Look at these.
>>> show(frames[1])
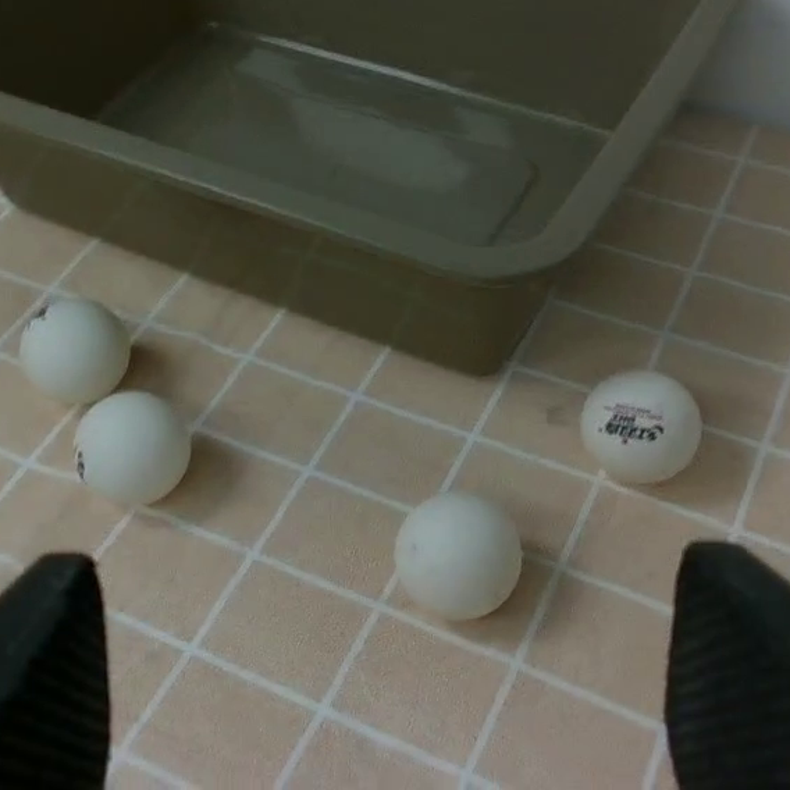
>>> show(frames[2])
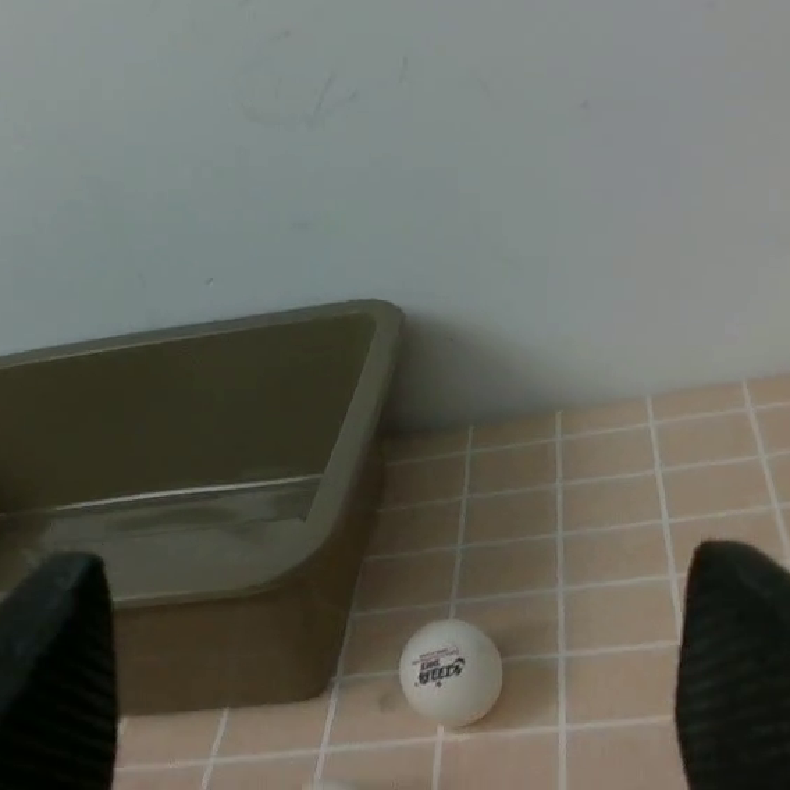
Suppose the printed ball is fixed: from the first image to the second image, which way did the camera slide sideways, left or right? Right.
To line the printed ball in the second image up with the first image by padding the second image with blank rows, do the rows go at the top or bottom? Bottom.
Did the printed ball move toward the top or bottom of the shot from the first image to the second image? Bottom.
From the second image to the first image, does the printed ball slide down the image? No.
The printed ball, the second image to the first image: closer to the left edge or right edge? Right edge.
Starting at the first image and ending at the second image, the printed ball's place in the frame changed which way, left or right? Left.
